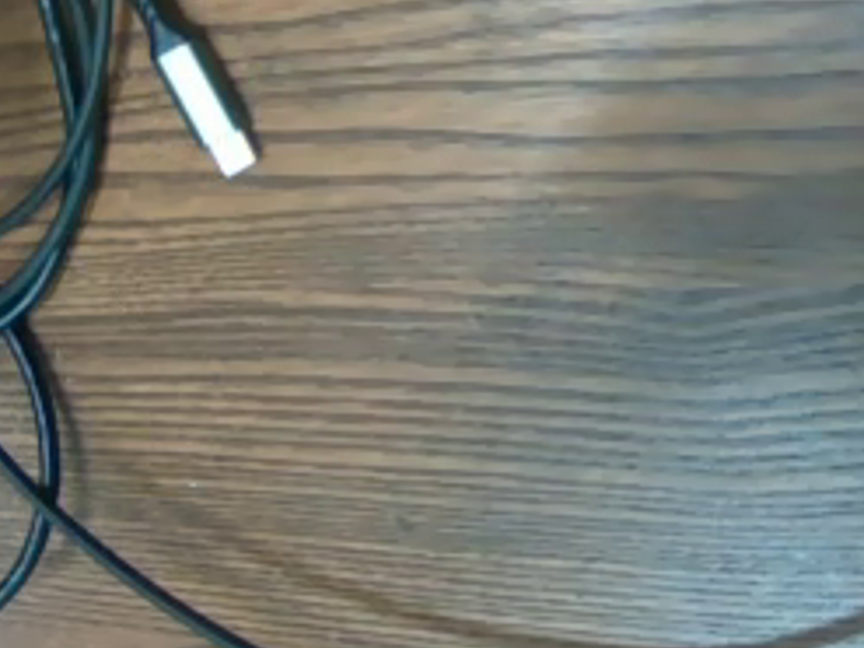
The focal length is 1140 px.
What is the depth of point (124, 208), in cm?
25.6
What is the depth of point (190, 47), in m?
0.234
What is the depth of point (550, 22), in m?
0.208
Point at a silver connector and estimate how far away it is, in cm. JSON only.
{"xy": [225, 141], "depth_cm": 23.8}
